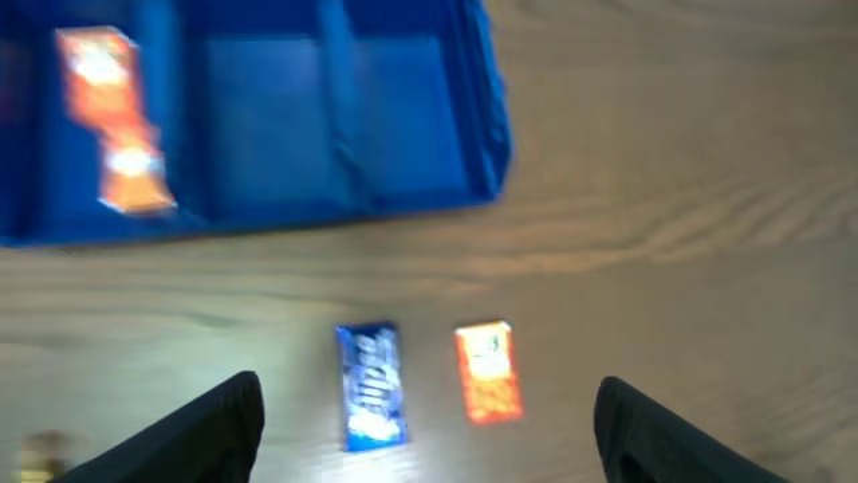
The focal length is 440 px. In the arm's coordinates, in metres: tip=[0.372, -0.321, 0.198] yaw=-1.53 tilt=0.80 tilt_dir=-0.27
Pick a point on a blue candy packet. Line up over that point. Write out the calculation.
Blue candy packet: at (372, 384)
Where the gripper would land: (349, 380)
Error right in the image: about 0.013 m
Error up in the image: about -0.002 m
Image right, in the arm's axes = (cos(yaw), sin(yaw)) = (cos(-1.53), sin(-1.53)) = (0.041, -0.999)
Image up, in the arm's axes = (-sin(yaw), cos(yaw)) = (0.999, 0.041)
Move = error right * image right + error up * image up = 0.013 * (0.041, -0.999) + (-0.002) * (0.999, 0.041) = (-0.001, -0.013) m
New position = tip + move = (0.372, -0.321) + (-0.001, -0.013) = (0.371, -0.334) m
Distance to move = sqrt((-0.001)^2 + (-0.013)^2) = 0.013 m
Already lined up (within 0.02 m)? 0.013 < 0.02, so yes
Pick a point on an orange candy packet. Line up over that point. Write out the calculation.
Orange candy packet: at (485, 372)
Where the gripper would land: (349, 380)
Error right in the image: about 0.088 m
Error up in the image: about 0.007 m
Image right, in the arm's axes = (cos(yaw), sin(yaw)) = (cos(-1.53), sin(-1.53)) = (0.041, -0.999)
Image up, in the arm's axes = (-sin(yaw), cos(yaw)) = (0.999, 0.041)
Move = error right * image right + error up * image up = 0.088 * (0.041, -0.999) + 0.007 * (0.999, 0.041) = (0.011, -0.088) m
New position = tip + move = (0.372, -0.321) + (0.011, -0.088) = (0.383, -0.409) m
Distance to move = sqrt(0.011^2 + (-0.088)^2) = 0.089 m
Already lined up (within 0.02 m)? 0.089 >= 0.02, so no
